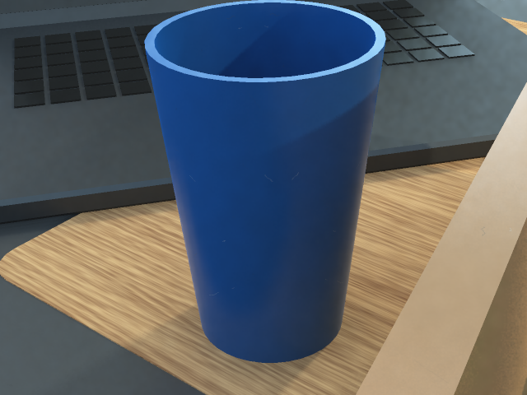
does the camera sit more than 200 millimetres from the surface at (440, 360) no
Which of the surface at (177, 140) and the surface at (388, 351) is at the greater distance from the camera? the surface at (177, 140)
Determine whether the surface at (513, 65) or the surface at (242, 290) is closer to the camera. the surface at (242, 290)
Looking at this photo, what's the depth of the cup at (268, 163)? I need it in millimeters. Roughly is fine. Don't use digits. two hundred sixty millimetres
is the surface at (213, 361) behind the surface at (471, 249) depth-wise yes
need distance the surface at (440, 360) to the cup at (268, 163)
I need it in millimeters. Roughly is fine. Don't use digits. one hundred forty-one millimetres
